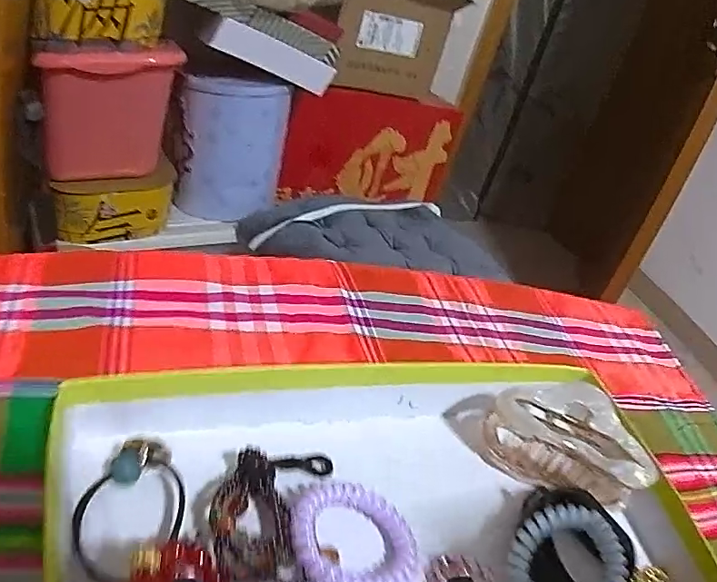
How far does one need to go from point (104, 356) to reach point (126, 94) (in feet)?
2.013

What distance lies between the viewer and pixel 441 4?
3.302 ft

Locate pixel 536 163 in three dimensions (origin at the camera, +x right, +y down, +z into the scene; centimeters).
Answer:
(64.4, -49.5, 196.1)

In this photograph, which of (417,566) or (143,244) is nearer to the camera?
(417,566)

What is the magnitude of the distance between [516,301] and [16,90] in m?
0.625

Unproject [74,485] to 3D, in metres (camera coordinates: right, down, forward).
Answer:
(-0.111, 0.070, 0.187)

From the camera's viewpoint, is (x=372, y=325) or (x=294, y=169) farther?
(x=294, y=169)

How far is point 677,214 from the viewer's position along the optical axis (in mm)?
1834

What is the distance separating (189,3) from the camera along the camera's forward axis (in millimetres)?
792

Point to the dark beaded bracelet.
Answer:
[248, 506]

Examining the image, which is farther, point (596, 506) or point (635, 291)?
point (635, 291)

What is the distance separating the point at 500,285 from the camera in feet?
1.423

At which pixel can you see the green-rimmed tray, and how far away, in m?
(243, 385), 0.232 m

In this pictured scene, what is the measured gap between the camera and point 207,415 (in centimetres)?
22.9

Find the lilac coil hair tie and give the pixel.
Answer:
(353, 537)

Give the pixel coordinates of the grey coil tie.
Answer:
(571, 565)

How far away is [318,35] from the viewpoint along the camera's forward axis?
897 millimetres

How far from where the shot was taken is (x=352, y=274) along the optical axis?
382 millimetres

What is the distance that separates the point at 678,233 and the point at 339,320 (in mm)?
1935

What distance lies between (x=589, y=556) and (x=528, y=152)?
6.209 ft

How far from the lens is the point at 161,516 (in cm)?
19.1
